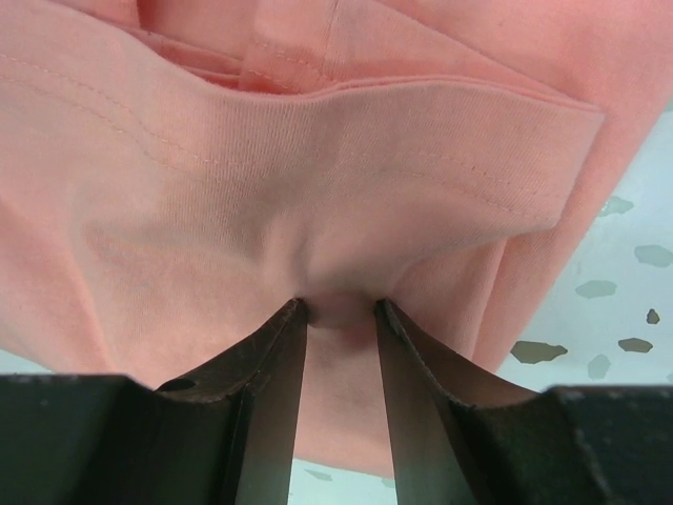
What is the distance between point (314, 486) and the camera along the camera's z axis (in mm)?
223

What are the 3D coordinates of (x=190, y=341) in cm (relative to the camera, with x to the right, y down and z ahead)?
(-5.7, 3.1, 15.3)

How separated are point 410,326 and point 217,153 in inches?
2.75

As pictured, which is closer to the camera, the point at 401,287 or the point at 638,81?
the point at 638,81

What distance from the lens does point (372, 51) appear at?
4.14 inches

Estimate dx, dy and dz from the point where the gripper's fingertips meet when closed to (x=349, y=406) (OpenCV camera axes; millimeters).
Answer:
(3, 39, 9)

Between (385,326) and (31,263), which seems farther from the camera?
(31,263)

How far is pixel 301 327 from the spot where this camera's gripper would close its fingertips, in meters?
0.025

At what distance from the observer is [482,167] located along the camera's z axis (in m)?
0.108

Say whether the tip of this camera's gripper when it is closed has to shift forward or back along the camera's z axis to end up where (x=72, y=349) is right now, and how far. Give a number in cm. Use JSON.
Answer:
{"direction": "forward", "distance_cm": 2.0}

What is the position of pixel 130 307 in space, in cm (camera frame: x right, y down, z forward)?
(-7.7, 1.8, 14.8)

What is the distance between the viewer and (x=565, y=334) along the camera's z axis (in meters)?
0.143

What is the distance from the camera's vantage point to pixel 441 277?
0.425 ft

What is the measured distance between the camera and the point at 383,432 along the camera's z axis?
16.3cm

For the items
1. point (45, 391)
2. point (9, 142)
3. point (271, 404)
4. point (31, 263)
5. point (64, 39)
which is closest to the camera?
point (45, 391)

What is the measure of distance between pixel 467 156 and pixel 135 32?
0.309 ft

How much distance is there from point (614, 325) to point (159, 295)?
0.157m

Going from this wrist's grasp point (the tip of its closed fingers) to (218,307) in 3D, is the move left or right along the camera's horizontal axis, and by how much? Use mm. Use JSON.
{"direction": "left", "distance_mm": 43}

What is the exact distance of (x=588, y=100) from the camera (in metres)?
0.103

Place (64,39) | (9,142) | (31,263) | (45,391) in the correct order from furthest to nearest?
(31,263) > (9,142) > (64,39) > (45,391)

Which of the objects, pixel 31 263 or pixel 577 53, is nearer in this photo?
pixel 577 53

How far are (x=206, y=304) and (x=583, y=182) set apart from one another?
12.4 centimetres

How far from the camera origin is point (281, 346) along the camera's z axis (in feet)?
0.322

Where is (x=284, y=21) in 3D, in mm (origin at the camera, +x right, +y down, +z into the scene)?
(-16, -61, 106)

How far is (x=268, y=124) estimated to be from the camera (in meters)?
0.104

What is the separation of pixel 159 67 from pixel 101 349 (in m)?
0.118
